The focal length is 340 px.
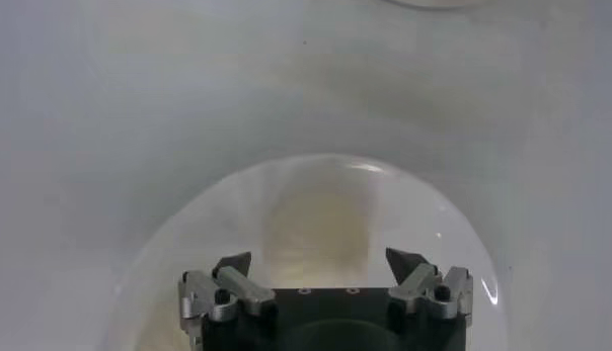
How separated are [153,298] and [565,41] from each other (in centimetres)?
41.9

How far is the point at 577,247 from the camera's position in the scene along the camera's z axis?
0.325m

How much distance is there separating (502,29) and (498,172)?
12.9 centimetres

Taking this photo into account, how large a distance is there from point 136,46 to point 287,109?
0.118 meters

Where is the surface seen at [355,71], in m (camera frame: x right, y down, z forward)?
(0.040, -0.085, 0.275)

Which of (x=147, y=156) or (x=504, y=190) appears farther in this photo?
(x=504, y=190)

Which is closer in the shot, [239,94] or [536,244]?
[239,94]

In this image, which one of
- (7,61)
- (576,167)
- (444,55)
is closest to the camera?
(7,61)

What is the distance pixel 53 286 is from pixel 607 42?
52.1cm

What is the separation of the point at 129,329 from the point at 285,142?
17.3 cm

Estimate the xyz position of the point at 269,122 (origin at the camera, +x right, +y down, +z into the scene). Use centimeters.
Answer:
(-2.9, -4.1, 26.2)

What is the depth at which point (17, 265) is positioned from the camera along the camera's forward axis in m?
0.228

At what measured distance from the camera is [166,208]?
248 millimetres

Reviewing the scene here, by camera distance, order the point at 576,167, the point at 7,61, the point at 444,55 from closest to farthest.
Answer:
the point at 7,61 → the point at 444,55 → the point at 576,167

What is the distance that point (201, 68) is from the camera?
0.824ft

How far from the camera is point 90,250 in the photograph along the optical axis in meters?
0.238

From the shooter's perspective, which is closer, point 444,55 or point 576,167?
point 444,55

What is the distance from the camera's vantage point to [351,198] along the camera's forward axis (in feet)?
0.853

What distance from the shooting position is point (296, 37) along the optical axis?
26.5cm

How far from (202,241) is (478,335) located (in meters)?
0.244

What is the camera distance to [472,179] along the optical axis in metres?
0.300

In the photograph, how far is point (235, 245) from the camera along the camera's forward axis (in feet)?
0.820

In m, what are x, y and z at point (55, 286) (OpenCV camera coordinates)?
(-0.176, 0.078, 0.233)
